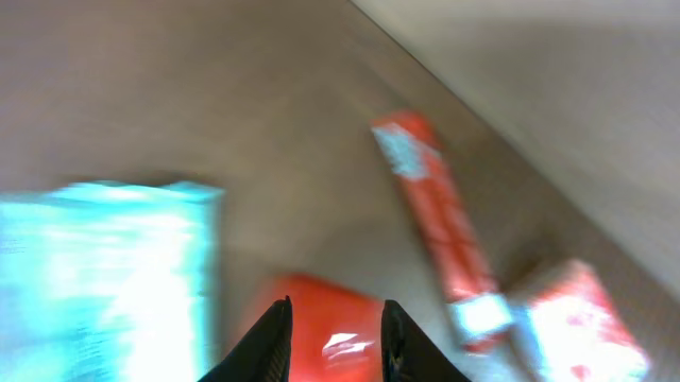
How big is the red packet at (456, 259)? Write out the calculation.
True span: about 16.6 cm
Opposite edges: (395, 114), (492, 343)
Span in the image = sqrt((492 - 395)^2 + (343 - 114)^2) = 249 px
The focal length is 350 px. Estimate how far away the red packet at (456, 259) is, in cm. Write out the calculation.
Depth = focal length * true span / span in the image = 350 * 16.6 / 249 = 23.3 cm
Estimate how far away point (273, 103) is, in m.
0.23
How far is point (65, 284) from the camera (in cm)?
17.6
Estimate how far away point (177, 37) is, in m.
0.23
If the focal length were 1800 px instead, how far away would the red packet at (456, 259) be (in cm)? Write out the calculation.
Depth = focal length * true span / span in the image = 1800 * 16.6 / 249 = 120.0 cm
